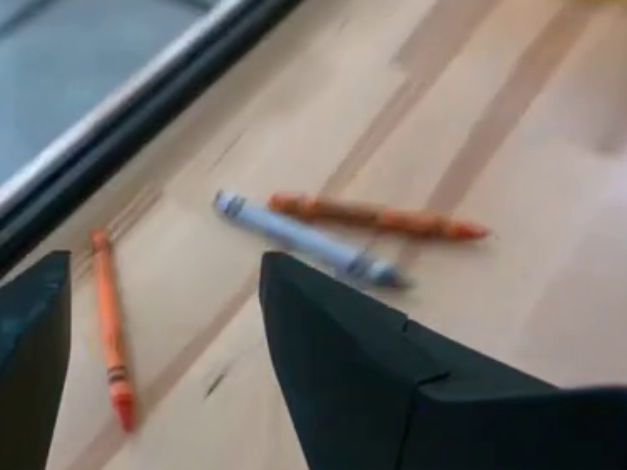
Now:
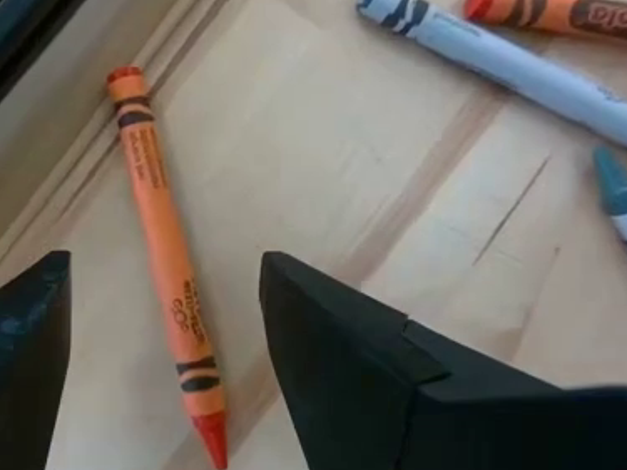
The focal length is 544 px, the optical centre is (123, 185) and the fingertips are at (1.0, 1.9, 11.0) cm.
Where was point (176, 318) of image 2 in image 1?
[110, 345]
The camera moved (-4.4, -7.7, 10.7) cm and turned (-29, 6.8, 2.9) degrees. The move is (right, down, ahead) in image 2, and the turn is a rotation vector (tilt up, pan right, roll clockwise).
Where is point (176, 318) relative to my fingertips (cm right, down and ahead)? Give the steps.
In image 1: (110, 345)
Lens distortion: small
Corrected for the turn = (110, 345) rotated by (29, -6.8, -2.9) degrees = (45, 65)
Disparity in y = 65 - 318 = -253 px
Pixels from centre = 65 - 185 = -120 px
Depth = (focal length * move down - pixels from centre * move ahead) / disparity = (544 * (-7.7) - (-120) * 10.7) / (-253) = (-4188.8 - (-1284)) / (-253) = -2904.8 / (-253) = 11.5 cm
Right of the camera = (x - centre x) * depth / focal length = (176 - 123) * 11.5 / 544 = 1.1 cm
Down from the camera = (y - centre y) * depth / focal length = (318 - 185) * 11.5 / 544 = 2.8 cm
Offset = (right, down, depth) - fingertips = (1.1, 2.8, 11.5) - (1.0, 1.9, 11.0) = (0.1, 0.9, 0.5) cm
If I closed now, would that point be between the fingertips? maybe
